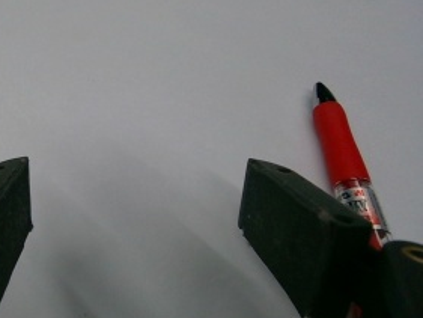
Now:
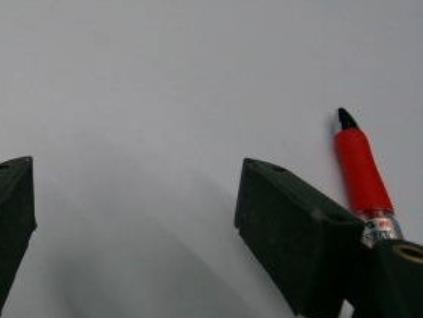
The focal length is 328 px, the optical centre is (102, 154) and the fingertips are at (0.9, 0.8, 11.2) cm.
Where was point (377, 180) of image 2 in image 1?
[354, 151]
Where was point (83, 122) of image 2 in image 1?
[69, 118]
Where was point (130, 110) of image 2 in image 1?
[114, 103]
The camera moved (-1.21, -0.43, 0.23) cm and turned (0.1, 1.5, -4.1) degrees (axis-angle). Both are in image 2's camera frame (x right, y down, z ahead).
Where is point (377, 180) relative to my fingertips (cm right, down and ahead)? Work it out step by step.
Same point in image 1: (354, 151)
Lens distortion: small
Corrected for the turn = (354, 151) rotated by (-0.1, -1.5, 4.1) degrees = (340, 169)
Disparity in x = 340 - 377 = -37 px
Pixels from centre = 340 - 102 = 238 px
Depth = (focal length · move right - pixels from centre · move ahead) / disparity = (328 · (-1.21) - 238 · 0.23) / (-37) = (-396.88 - 54.74) / (-37) = -451.62 / (-37) = 12.2 cm
Right of the camera = (x - centre x) · depth / focal length = (377 - 102) · 12.2 / 328 = 10.2 cm
Down from the camera = (y - centre y) · depth / focal length = (180 - 154) · 12.2 / 328 = 1.0 cm
Offset = (right, down, depth) - fingertips = (10.2, 1.0, 12.2) - (0.9, 0.8, 11.2) = (9.3, 0.2, 1.0) cm
Between the fingers? no
